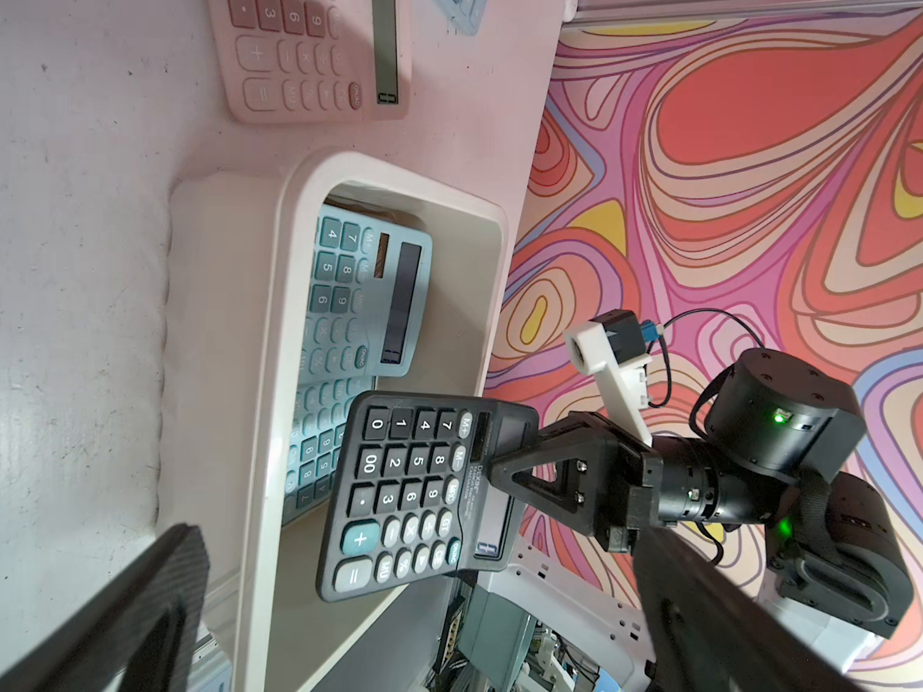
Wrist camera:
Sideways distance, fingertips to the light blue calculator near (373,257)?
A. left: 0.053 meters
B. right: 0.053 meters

A

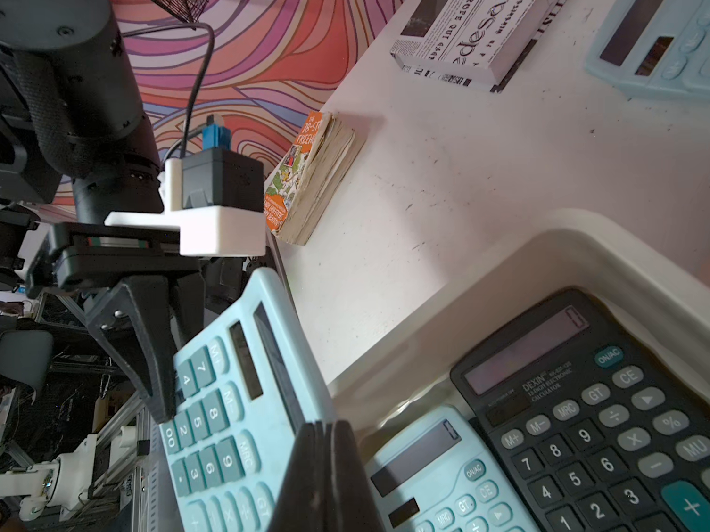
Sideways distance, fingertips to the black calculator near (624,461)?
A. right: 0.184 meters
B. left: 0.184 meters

A

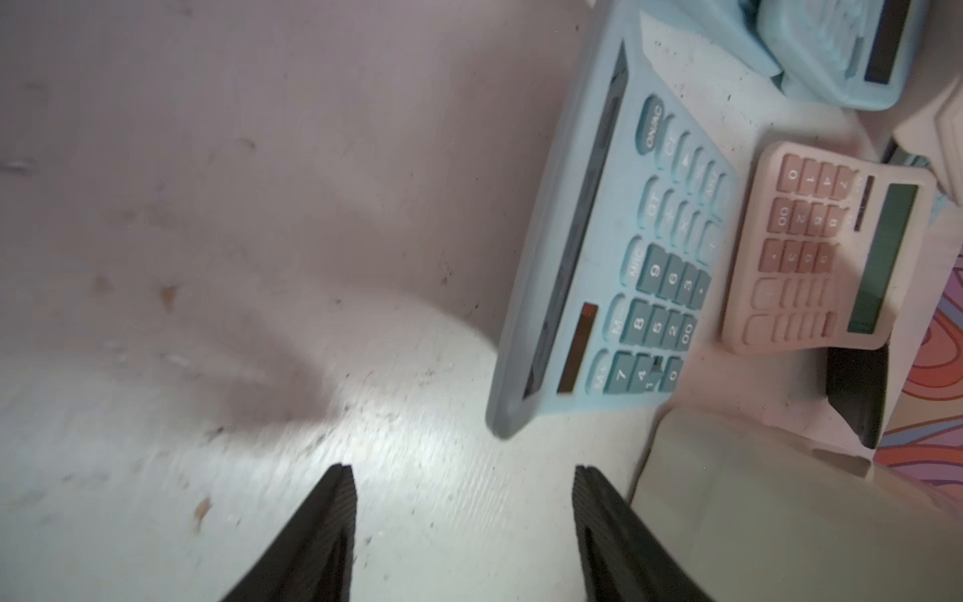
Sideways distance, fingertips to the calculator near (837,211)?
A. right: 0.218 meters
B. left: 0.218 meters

A

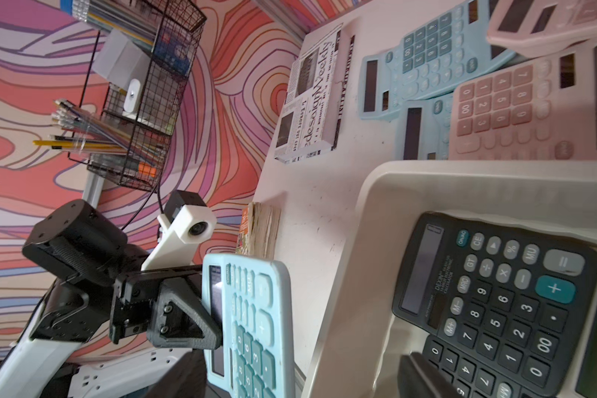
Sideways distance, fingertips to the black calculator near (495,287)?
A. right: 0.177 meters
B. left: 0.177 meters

A

